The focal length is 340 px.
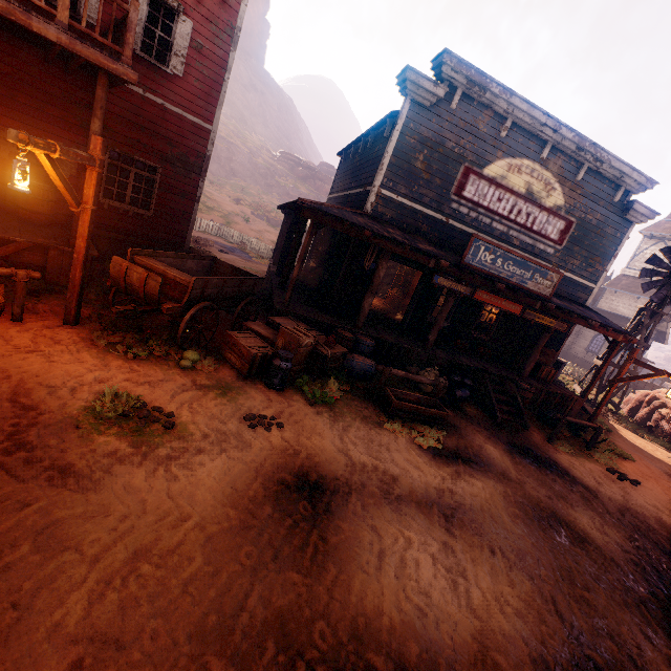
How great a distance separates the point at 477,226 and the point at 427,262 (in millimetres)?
3549

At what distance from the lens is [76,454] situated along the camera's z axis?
3828 mm

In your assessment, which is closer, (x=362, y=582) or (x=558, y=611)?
(x=362, y=582)

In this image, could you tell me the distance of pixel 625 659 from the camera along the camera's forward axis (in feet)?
12.8

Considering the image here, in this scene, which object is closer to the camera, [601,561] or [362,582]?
[362,582]

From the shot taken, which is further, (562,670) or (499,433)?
(499,433)

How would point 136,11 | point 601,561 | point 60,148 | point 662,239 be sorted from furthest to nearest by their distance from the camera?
point 662,239 → point 136,11 → point 601,561 → point 60,148

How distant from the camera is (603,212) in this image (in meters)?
12.2

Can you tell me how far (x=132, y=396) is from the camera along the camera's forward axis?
4988mm

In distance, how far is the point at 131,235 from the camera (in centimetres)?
1062

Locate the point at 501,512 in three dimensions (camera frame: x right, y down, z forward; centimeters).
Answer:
(285, 303, 575)

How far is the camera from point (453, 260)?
959 centimetres

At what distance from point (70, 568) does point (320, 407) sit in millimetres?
4532

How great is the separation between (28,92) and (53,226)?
3.08 metres

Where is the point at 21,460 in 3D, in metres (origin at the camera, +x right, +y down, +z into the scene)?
(-3.30, 1.32, 3.53)

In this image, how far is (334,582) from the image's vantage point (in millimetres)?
3520

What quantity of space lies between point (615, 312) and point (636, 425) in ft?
65.5

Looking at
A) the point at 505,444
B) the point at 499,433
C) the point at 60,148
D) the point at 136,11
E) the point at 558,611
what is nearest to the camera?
the point at 558,611

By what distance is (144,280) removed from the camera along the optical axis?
5.97 meters

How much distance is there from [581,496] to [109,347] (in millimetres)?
10184

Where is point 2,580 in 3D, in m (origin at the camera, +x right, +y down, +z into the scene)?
(-2.55, 1.88, 2.57)

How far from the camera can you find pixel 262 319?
11.0m

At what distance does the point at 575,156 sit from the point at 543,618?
1302 cm
